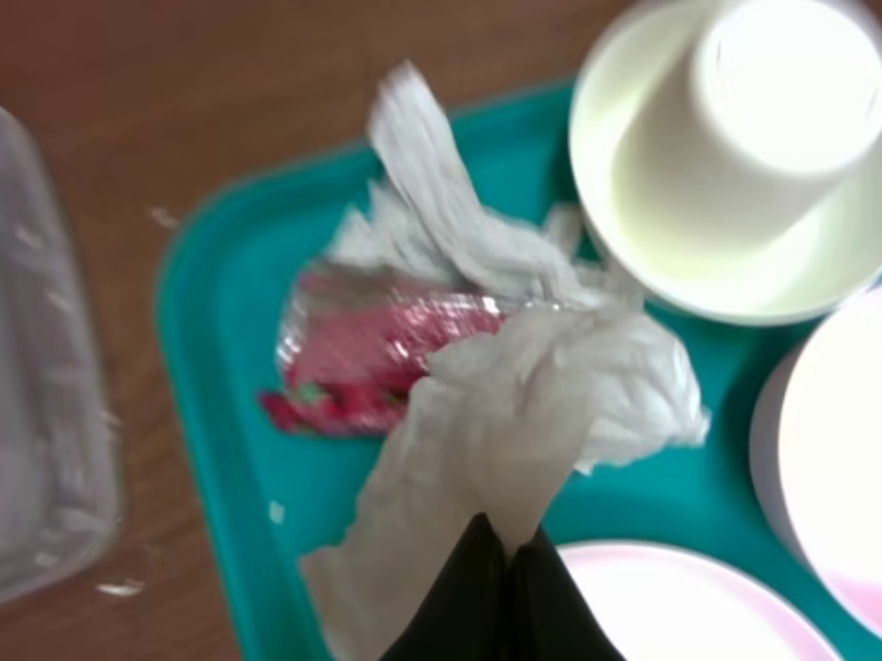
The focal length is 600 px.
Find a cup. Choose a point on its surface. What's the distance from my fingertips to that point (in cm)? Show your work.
Where the fingertips would meet: pixel (500, 543), depth ~ 9.5 cm
Cup: pixel (765, 112), depth ~ 15.8 cm
Forward = object depth - fingertip depth = 15.8 - 9.5 = 6.3 cm
Right of the fingertips ~ 7.0 cm
Down from the fingertips ~ -9.2 cm
Distance = sqrt(forward**2 + right**2 + down**2) = sqrt(6.3**2 + 7.0**2 + (-9.2)**2) = 13.2 cm
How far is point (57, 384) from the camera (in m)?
0.223
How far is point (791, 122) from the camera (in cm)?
15.9
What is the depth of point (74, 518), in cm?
21.5
